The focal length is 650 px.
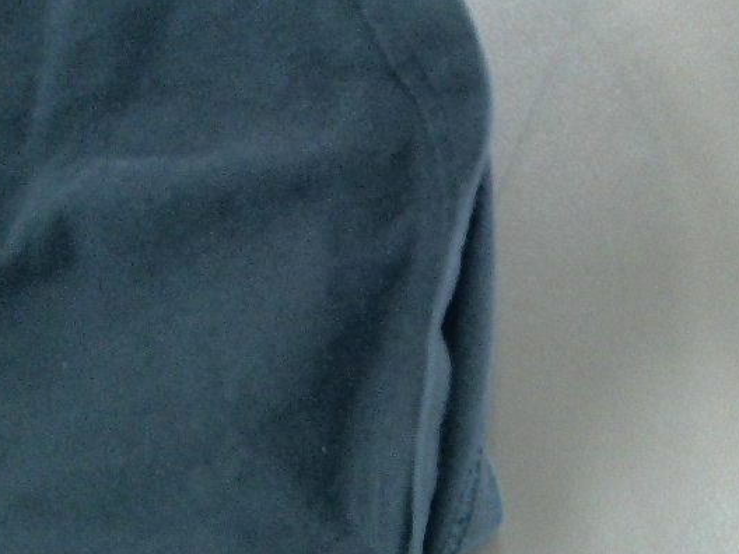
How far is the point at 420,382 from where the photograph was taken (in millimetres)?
152

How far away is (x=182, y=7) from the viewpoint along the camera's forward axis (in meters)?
0.152

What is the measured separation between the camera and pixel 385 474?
154 millimetres

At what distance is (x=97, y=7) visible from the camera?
0.152 metres

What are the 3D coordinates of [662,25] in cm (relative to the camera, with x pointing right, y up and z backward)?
(6.8, 5.9, -15.2)

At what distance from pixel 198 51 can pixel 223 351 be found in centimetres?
7.3

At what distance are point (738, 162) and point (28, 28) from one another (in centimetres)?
17.5

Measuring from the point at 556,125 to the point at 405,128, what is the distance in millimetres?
36

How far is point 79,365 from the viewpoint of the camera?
161mm

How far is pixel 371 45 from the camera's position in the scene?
0.152m

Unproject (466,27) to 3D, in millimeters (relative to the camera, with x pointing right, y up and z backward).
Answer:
(22, 57, -146)

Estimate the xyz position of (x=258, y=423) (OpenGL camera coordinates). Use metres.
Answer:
(-0.027, -0.036, -0.157)

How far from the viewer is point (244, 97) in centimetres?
15.3

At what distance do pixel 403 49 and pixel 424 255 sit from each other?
4.8 cm

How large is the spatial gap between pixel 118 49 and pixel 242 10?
3.2 cm

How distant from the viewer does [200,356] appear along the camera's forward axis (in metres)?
0.158

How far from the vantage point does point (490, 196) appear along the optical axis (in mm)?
155

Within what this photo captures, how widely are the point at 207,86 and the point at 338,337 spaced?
0.068m
